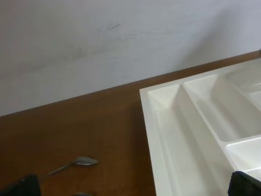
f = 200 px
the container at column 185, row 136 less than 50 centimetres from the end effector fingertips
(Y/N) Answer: Y
